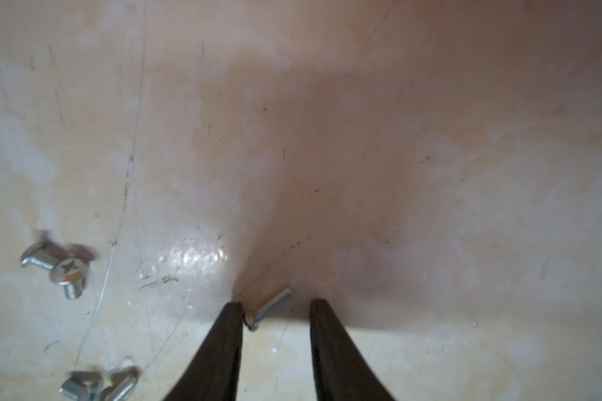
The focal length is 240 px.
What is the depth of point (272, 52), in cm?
7.6
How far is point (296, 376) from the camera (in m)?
0.11
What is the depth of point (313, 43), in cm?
7.5
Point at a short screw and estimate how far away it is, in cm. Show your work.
Position in the image: (35, 255)
Endpoints: (27, 248), (47, 270)
Apparent size = √((47 − 27)² + (270 − 248)²) = 30 px
Physical size ≈ 1.2 cm
Depth = focal length × physical size / apparent size = 240 × 1.2 / 30 = 9.6 cm
